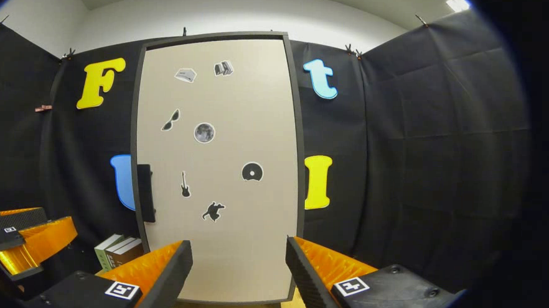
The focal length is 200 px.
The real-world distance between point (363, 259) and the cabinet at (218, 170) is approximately 125.3 cm.
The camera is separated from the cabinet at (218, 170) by 40.6 cm.
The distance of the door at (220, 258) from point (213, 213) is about 13.3 cm.
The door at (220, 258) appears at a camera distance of 40.1 cm.
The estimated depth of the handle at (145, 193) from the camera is 36.5 cm.
